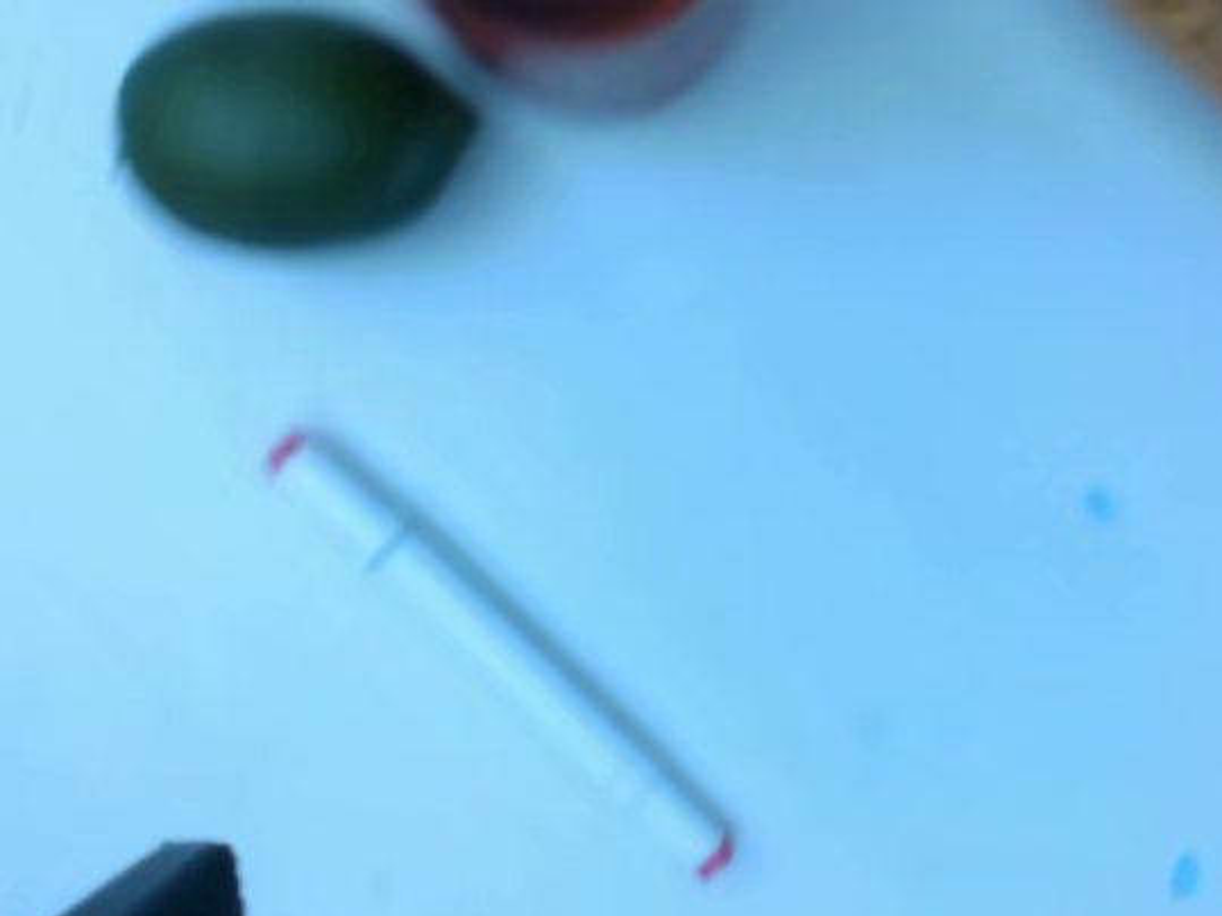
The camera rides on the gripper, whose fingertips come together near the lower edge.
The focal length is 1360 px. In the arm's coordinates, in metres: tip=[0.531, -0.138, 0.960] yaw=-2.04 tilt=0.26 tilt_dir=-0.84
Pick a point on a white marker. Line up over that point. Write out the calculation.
White marker: at (502, 654)
Spot straight below the gripper: (652, 542)
Error right in the image ≈ -0.038 m
Error up in the image ≈ -0.027 m
Image right, in the arm's axes = (cos(yaw), sin(yaw)) = (cos(-2.04), sin(-2.04)) = (-0.452, -0.892)
Image up, in the arm's axes = (-sin(yaw), cos(yaw)) = (0.892, -0.452)
Move = error right × image right + error up × image up = -0.038 × (-0.452, -0.892) + (-0.027) × (0.892, -0.452) = (-0.007, 0.046) m
Goal = tip + move = (0.531, -0.138) + (-0.007, 0.046) = (0.524, -0.092) m
Distance to move = √((-0.007)² + 0.046²) = 0.047 m
Already lined up (within 0.02 m)? 0.047 ≥ 0.02, so no
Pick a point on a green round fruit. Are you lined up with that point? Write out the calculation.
Green round fruit: at (298, 128)
Spot straight below the gripper: (652, 542)
Error right in the image ≈ -0.074 m
Error up in the image ≈ 0.095 m
Image right, in the arm's axes = (cos(yaw), sin(yaw)) = (cos(-2.04), sin(-2.04)) = (-0.452, -0.892)
Image up, in the arm's axes = (-sin(yaw), cos(yaw)) = (0.892, -0.452)
Move = error right × image right + error up × image up = -0.074 × (-0.452, -0.892) + 0.095 × (0.892, -0.452) = (0.118, 0.023) m
Goal = tip + move = (0.531, -0.138) + (0.118, 0.023) = (0.649, -0.115) m
Distance to move = √(0.118² + 0.023²) = 0.120 m
Lined up (within 0.02 m)? 0.120 ≥ 0.02, so no
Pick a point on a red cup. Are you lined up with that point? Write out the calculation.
Red cup: at (579, 35)
Spot straight below the gripper: (652, 542)
Error right in the image ≈ -0.014 m
Error up in the image ≈ 0.109 m
Image right, in the arm's axes = (cos(yaw), sin(yaw)) = (cos(-2.04), sin(-2.04)) = (-0.452, -0.892)
Image up, in the arm's axes = (-sin(yaw), cos(yaw)) = (0.892, -0.452)
Move = error right × image right + error up × image up = -0.014 × (-0.452, -0.892) + 0.109 × (0.892, -0.452) = (0.104, -0.037) m
Goal = tip + move = (0.531, -0.138) + (0.104, -0.037) = (0.635, -0.175) m
Distance to move = √(0.104² + (-0.037)²) = 0.110 m
Lined up (within 0.02 m)? 0.110 ≥ 0.02, so no
